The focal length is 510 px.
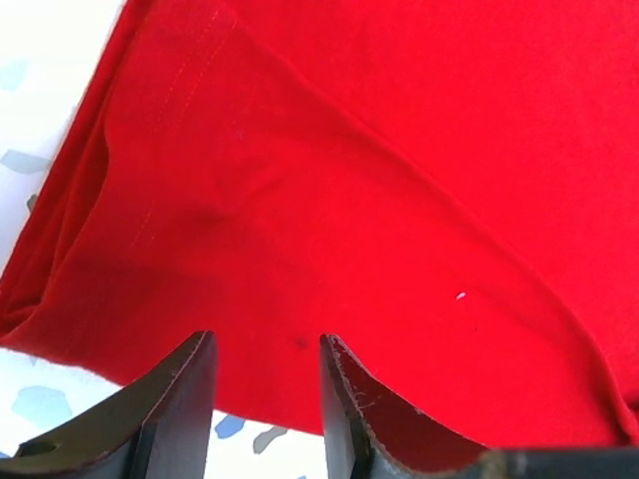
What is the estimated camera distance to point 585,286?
1.043ft

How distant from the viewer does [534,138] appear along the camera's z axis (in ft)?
0.858

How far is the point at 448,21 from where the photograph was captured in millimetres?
216

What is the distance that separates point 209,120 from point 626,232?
0.278 meters

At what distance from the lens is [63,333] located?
15.8 cm

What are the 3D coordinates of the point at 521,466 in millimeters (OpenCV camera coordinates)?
(13, 15, 33)

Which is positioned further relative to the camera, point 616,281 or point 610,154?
point 616,281

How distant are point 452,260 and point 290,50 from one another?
0.126 meters

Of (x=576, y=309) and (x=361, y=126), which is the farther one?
(x=576, y=309)

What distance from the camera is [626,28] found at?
27.6 cm

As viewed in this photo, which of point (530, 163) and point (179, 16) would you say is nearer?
point (179, 16)

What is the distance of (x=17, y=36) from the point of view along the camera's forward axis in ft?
0.459

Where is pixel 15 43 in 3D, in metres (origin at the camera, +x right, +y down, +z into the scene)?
(-0.086, -0.055, 0.140)

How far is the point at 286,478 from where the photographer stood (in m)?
0.235

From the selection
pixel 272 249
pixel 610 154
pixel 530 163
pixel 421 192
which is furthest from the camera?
pixel 610 154

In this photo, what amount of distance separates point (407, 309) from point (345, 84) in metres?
0.107

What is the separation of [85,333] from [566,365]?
0.290m

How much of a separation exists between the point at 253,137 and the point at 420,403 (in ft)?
0.549

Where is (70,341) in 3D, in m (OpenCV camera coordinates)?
(-0.081, 0.033, 0.161)

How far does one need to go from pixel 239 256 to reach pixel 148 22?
0.084 m

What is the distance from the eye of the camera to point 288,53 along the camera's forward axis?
0.182 m

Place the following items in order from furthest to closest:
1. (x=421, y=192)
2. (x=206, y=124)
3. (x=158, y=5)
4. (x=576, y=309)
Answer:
(x=576, y=309) → (x=421, y=192) → (x=206, y=124) → (x=158, y=5)

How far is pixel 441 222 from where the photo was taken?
240 millimetres
